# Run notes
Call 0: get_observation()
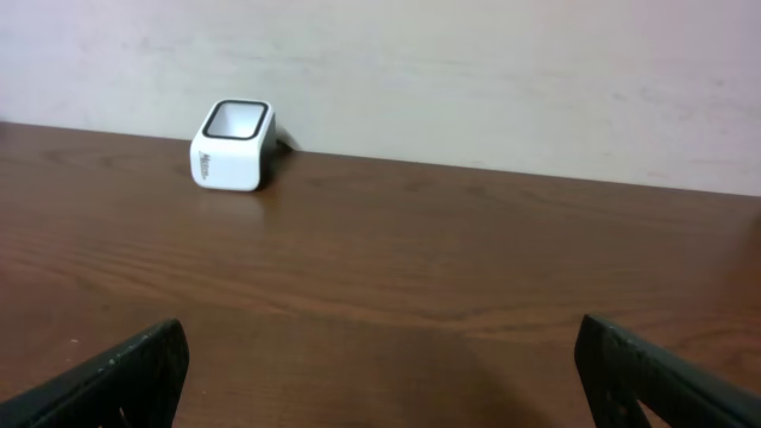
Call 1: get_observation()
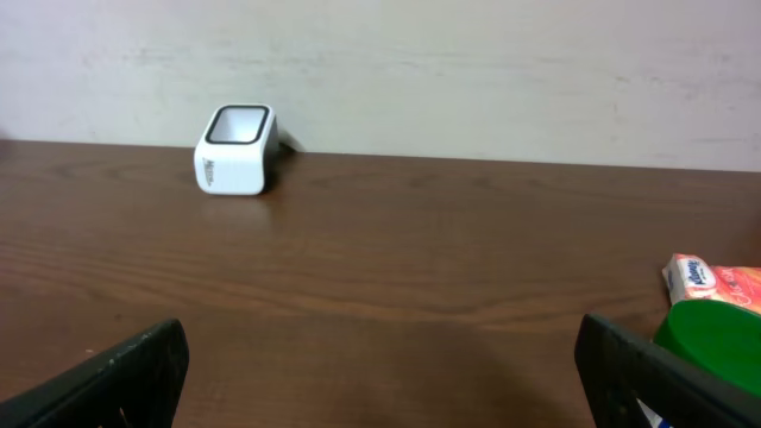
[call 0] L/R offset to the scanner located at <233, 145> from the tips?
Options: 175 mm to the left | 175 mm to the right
175 mm to the left
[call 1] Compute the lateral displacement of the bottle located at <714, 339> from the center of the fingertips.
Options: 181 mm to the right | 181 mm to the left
181 mm to the right
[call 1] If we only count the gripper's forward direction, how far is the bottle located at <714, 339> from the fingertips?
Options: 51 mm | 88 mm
88 mm
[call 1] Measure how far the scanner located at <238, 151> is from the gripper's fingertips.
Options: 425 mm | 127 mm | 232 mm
425 mm
